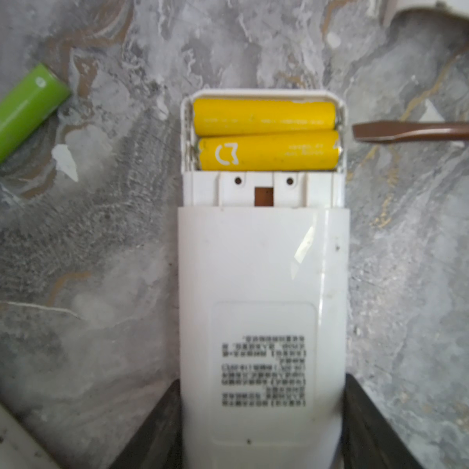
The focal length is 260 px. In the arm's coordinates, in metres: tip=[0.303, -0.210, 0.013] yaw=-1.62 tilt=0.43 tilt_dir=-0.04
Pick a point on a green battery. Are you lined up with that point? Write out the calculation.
Green battery: pixel (40, 92)
Where the gripper would land: (258, 394)
Offset right in the image ≈ -0.068 m
Offset up in the image ≈ 0.095 m
Image right, in the arm's axes = (cos(yaw), sin(yaw)) = (cos(-1.62), sin(-1.62)) = (-0.049, -0.999)
Image up, in the arm's axes = (-sin(yaw), cos(yaw)) = (0.999, -0.049)
Move = offset right * image right + offset up * image up = -0.068 * (-0.049, -0.999) + 0.095 * (0.999, -0.049) = (0.098, 0.063) m
Goal = tip + move = (0.303, -0.210) + (0.098, 0.063) = (0.401, -0.147) m
Distance to move = sqrt(0.098^2 + 0.063^2) = 0.117 m
Lined up (within 0.02 m)? 0.117 >= 0.02, so no
